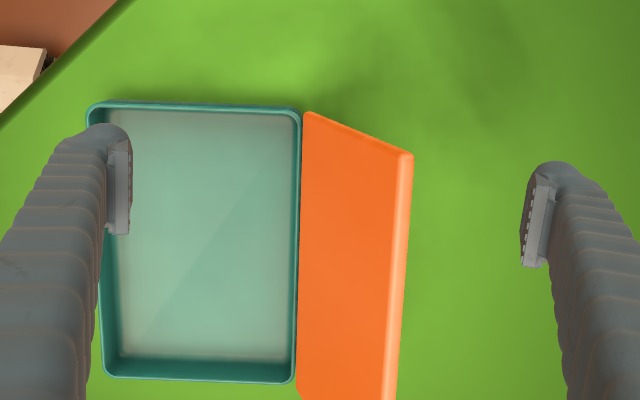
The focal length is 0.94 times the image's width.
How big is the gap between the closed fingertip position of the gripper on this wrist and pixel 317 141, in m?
0.064

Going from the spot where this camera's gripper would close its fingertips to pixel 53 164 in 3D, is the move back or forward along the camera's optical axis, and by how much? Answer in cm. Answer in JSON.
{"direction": "back", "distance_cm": 6.9}

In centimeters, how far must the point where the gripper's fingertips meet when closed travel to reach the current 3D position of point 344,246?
4.0

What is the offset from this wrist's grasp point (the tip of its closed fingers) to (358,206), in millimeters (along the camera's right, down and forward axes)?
(15, 9, 2)

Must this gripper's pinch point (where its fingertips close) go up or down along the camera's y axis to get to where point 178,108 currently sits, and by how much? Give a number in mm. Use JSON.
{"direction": "up", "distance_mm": 53}

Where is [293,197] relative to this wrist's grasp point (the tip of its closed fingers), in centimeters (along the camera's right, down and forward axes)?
(-2.3, 0.4, 12.6)

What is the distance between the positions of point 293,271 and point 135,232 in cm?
12.0

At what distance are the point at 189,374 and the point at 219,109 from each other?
197 millimetres

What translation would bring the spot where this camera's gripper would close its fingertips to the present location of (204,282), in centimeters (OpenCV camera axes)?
(-9.0, 6.7, 14.5)

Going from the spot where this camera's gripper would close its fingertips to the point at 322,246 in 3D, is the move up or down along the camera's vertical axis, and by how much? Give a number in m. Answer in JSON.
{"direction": "down", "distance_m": 0.034}

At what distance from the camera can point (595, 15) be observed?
397 mm

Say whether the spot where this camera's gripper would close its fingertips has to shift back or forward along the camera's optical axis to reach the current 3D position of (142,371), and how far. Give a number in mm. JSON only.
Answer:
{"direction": "forward", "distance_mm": 143}

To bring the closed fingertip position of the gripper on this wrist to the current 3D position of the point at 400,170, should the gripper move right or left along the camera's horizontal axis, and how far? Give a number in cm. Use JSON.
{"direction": "right", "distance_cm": 3.0}

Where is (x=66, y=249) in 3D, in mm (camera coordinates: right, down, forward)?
(-63, 12, 149)

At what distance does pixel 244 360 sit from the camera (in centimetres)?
46.3

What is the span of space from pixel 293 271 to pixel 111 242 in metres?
0.136

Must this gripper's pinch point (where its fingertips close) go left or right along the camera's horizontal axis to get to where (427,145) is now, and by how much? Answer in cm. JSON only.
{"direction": "right", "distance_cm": 7.0}

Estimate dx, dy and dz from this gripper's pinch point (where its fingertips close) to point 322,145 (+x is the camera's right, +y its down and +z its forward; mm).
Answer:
(-3, -26, 49)

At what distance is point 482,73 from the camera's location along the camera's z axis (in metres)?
0.408

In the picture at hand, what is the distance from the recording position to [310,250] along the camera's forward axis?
38.4 centimetres
